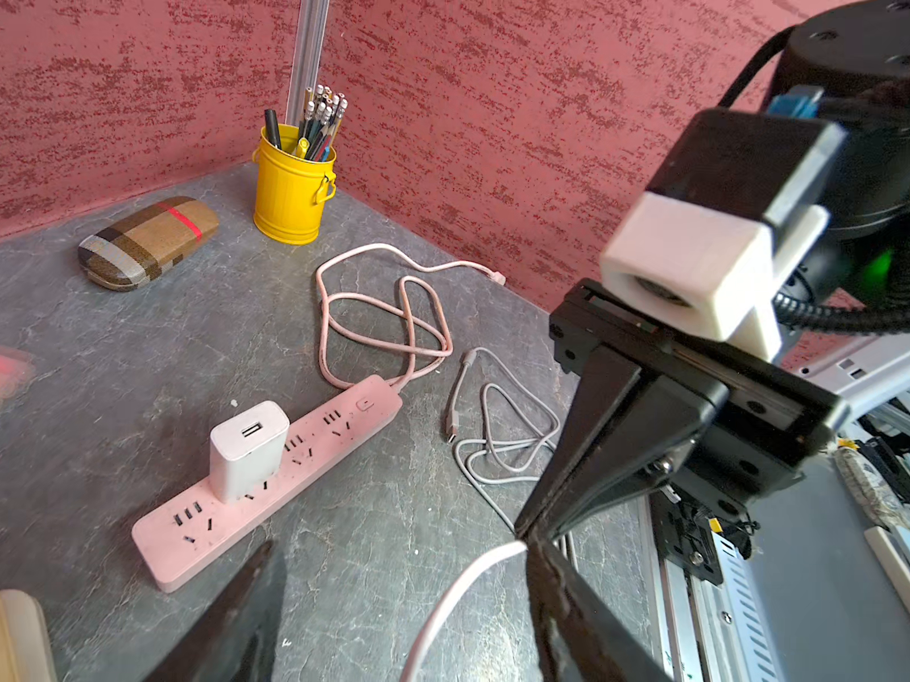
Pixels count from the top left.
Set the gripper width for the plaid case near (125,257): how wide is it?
About 6.5 centimetres.
